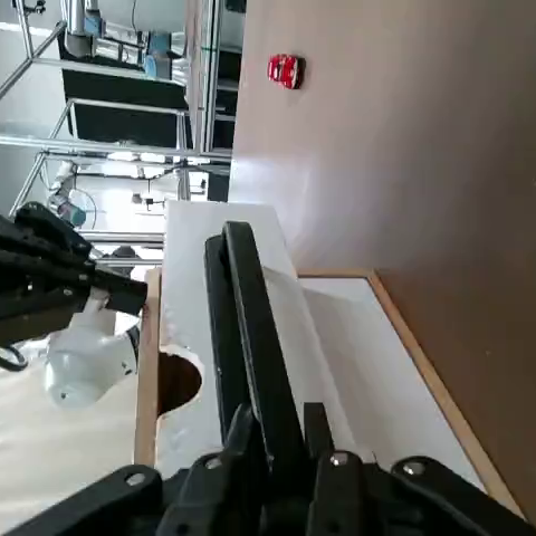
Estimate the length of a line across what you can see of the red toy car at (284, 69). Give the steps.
Actual span ≈ 4.3 cm
Endpoints: (283, 85), (286, 55)
Apparent span = sqrt((286 - 283)^2 + (85 - 55)^2) = 30 px
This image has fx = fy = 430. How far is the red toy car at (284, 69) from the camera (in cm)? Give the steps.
Depth = focal length * actual span / apparent span = 430 * 4.3 / 30 = 61.6 cm
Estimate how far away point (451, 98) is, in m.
0.306
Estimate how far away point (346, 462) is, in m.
0.106
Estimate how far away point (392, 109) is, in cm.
38.7
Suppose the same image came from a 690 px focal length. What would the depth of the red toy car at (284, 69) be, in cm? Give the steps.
Depth = focal length * actual span / apparent span = 690 * 4.3 / 30 = 98.9 cm
